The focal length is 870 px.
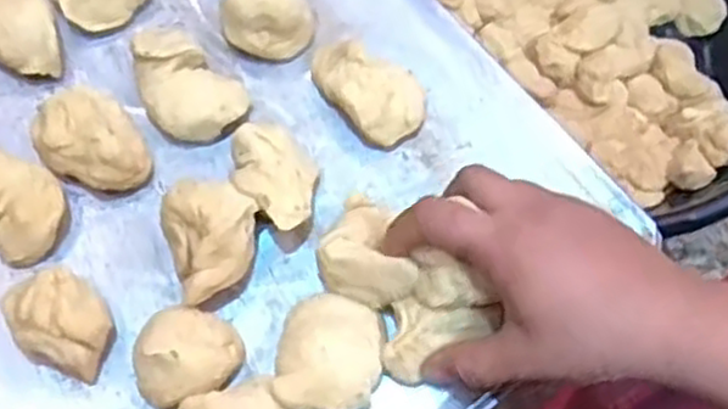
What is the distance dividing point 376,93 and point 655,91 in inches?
22.25

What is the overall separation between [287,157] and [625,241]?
17.1 cm

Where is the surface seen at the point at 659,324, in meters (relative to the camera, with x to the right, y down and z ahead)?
(0.119, 0.048, 0.346)

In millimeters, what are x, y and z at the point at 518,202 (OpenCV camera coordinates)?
(71, -1, 395)

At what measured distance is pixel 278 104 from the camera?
48.4 cm

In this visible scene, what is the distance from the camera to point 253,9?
1.532 feet

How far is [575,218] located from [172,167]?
0.703ft

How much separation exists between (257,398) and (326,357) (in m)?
0.036

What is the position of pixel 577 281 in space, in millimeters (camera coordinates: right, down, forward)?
(89, 32, 358)

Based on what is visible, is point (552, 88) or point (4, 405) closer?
point (4, 405)

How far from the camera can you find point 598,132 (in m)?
0.891

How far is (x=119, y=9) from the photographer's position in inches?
19.23

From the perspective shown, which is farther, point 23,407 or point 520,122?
point 520,122

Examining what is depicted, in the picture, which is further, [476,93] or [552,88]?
[552,88]

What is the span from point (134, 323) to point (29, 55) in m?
0.155

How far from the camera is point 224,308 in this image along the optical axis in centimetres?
44.1

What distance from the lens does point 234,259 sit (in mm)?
425

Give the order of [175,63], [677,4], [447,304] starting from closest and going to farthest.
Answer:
[447,304]
[175,63]
[677,4]

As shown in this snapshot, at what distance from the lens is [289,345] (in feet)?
1.353

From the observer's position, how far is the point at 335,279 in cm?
42.5

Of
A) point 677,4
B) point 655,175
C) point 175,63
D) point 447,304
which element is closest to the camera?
point 447,304

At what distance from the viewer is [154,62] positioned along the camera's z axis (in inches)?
18.15

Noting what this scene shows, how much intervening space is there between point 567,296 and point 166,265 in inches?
8.10
